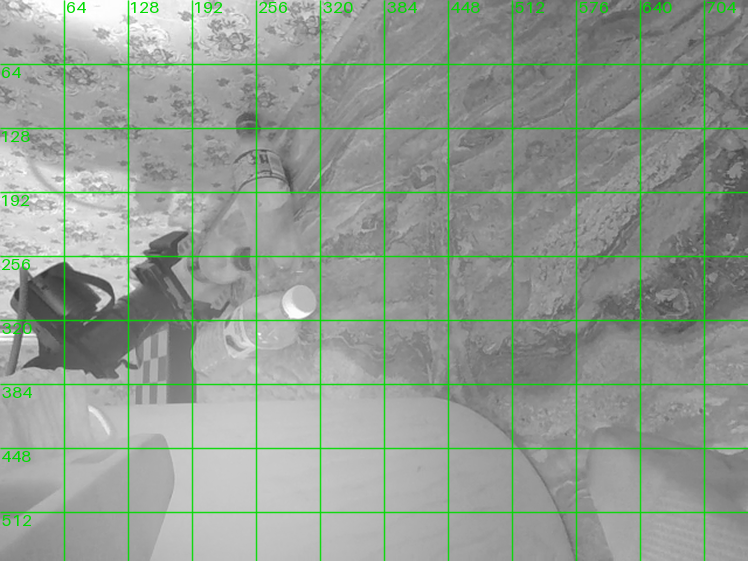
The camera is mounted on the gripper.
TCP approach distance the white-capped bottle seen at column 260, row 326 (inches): 14
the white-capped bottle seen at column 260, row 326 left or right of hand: left
